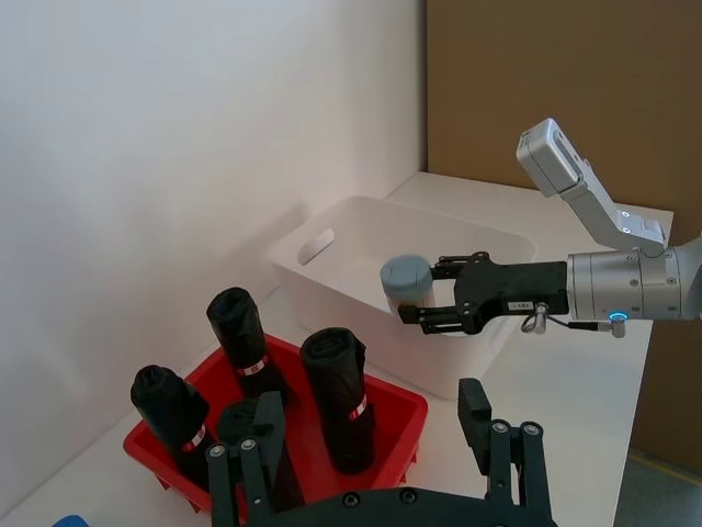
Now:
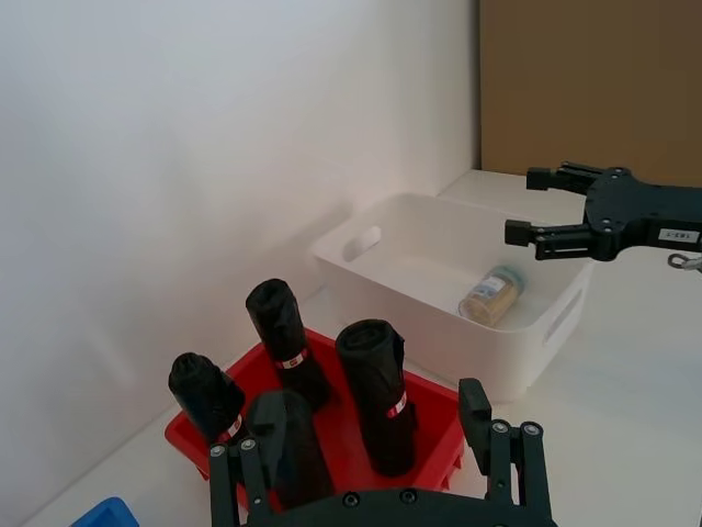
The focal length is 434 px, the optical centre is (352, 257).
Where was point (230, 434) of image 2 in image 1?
[194, 443]
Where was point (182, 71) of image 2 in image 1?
[135, 76]
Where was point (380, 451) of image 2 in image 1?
[341, 451]
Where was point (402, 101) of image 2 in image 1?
[353, 106]
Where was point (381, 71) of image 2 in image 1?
[333, 77]
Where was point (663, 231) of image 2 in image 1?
moved
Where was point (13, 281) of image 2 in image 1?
out of view
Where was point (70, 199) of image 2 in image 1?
[15, 208]
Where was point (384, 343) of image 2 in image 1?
[347, 350]
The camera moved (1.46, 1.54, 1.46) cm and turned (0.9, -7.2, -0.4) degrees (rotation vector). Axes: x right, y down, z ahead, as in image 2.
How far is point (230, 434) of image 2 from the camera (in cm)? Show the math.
Match in image 1: (194, 443)
Lens distortion: small
Corrected for the turn = (194, 443) rotated by (-0.9, 7.2, 0.4) degrees = (251, 443)
Parallax in x = 251 − 230 = 21 px
Pixels from centre = 251 − 352 = -101 px
Depth = (focal length × move right − pixels from centre × move ahead) / parallax = (434 × 1.46 − (-101) × 1.46) / 21 = (633.64 − (-147.46)) / 21 = 781.1 / 21 = 37.2 cm
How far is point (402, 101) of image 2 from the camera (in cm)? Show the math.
Match in image 1: (353, 106)
Lens distortion: small
Corrected for the turn = (353, 106) rotated by (-0.9, 7.2, 0.4) degrees = (409, 113)
Parallax in y = 113 − 101 = 12 px
Pixels from centre = 113 − 257 = -144 px
Depth = (focal length × move down − pixels from centre × move ahead) / parallax = (434 × 1.54 − (-144) × 1.46) / 12 = (668.36 − (-210.24)) / 12 = 878.6 / 12 = 73.2 cm
